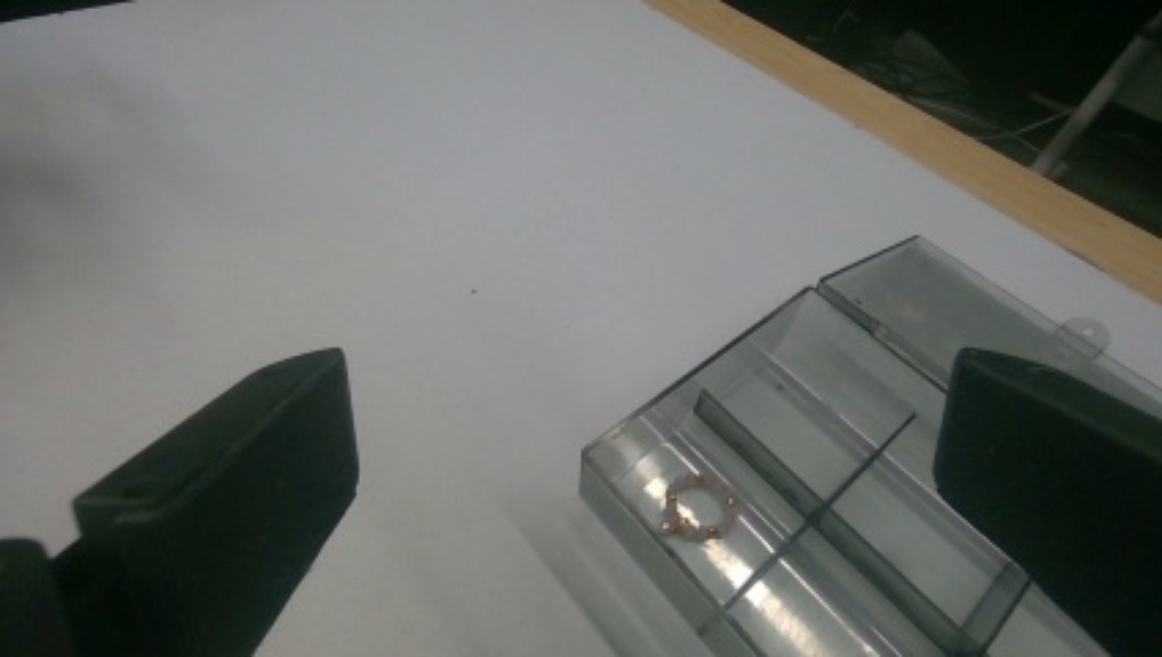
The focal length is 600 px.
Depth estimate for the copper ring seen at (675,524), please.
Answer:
221 millimeters
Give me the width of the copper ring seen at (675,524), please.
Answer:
28 millimeters
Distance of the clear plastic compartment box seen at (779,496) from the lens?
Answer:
230 millimeters
